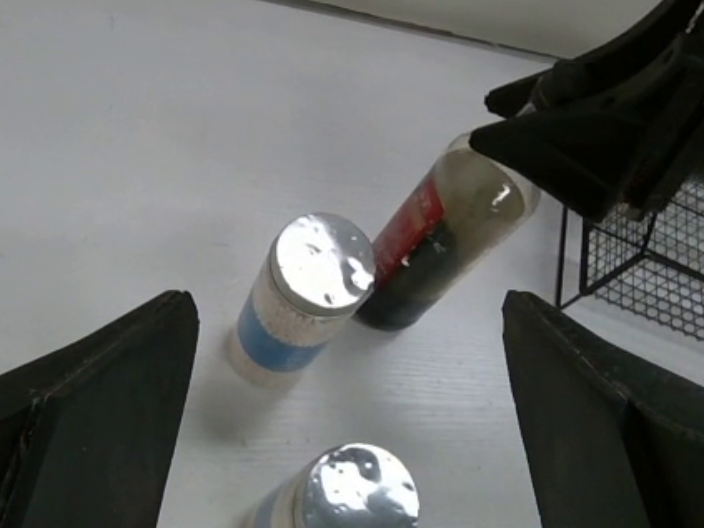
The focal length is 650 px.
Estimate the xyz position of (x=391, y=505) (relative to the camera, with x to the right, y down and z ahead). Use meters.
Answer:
(0.018, 0.108, 0.296)

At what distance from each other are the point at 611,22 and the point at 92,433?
0.756 m

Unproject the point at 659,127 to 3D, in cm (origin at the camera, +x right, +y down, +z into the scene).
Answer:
(13.3, -5.9, 27.3)

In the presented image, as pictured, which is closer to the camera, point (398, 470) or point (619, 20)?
point (398, 470)

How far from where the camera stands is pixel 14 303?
0.424 meters

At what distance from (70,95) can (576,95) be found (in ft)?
1.259

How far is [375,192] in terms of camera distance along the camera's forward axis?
0.556 m

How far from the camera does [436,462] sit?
18.42 inches

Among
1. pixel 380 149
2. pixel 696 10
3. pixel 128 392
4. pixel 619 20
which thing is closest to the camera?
pixel 128 392

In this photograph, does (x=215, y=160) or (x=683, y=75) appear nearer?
(x=683, y=75)

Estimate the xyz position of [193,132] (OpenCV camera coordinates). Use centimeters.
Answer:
(-12.7, -10.6, 52.5)

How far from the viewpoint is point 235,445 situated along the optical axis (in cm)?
43.0

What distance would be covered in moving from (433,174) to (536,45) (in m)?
0.432

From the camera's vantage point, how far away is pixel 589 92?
0.311 m

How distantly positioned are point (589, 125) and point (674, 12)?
6.4cm

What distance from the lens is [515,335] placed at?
0.141 m

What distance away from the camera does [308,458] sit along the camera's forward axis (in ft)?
1.446

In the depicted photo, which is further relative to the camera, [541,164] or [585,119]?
[541,164]

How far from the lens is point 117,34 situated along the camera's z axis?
0.545 meters

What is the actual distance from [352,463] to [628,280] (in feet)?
1.327

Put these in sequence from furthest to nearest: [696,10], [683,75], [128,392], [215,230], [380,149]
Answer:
1. [380,149]
2. [215,230]
3. [696,10]
4. [683,75]
5. [128,392]

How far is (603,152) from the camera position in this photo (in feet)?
0.995

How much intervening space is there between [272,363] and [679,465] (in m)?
0.354
